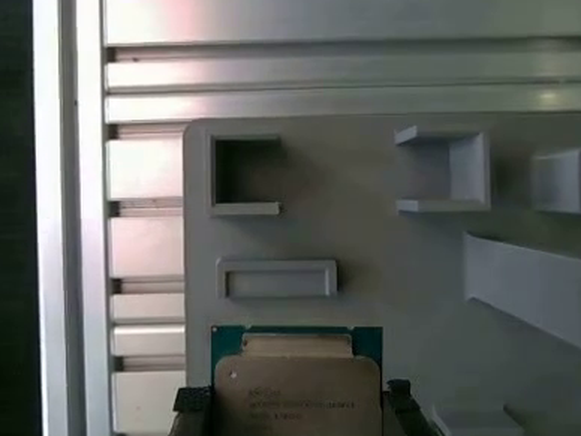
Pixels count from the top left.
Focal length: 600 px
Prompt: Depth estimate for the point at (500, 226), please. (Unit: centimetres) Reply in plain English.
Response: Maybe 30.7 centimetres.

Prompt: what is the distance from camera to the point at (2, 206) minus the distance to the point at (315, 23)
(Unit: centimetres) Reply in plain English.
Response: About 82.4 centimetres.

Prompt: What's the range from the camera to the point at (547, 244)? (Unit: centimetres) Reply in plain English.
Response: About 30.9 centimetres.

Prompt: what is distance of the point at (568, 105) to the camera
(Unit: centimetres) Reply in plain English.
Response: Estimated at 31.2 centimetres.

